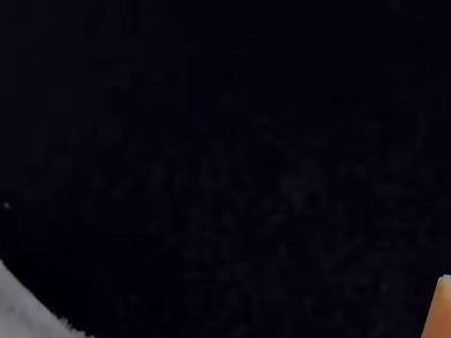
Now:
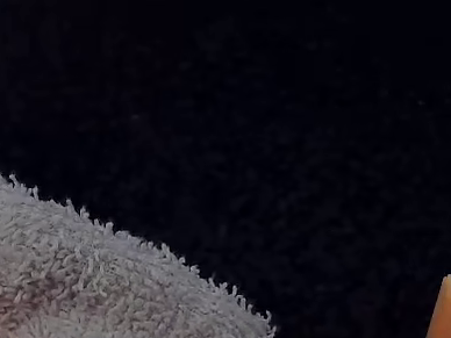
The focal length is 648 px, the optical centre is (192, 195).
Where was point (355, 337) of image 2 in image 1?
out of view
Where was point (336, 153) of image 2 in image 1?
[406, 293]
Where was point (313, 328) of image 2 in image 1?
out of view
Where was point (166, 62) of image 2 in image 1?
[261, 213]
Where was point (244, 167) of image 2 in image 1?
[333, 311]
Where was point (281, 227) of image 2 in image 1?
out of view
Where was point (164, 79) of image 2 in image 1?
[261, 230]
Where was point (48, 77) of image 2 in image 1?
[157, 227]
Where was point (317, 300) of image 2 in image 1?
out of view
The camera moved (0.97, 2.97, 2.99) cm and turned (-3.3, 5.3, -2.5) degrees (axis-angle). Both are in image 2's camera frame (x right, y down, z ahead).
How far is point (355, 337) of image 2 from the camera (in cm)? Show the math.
Same point in image 1: out of view, so can't triangulate
Depth by eye ≈ 12.4 cm
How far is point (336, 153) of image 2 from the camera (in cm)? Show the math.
Same point in image 1: (406, 293)
Lens distortion: too large to triangulate
Depth by eye ≈ 14.7 cm
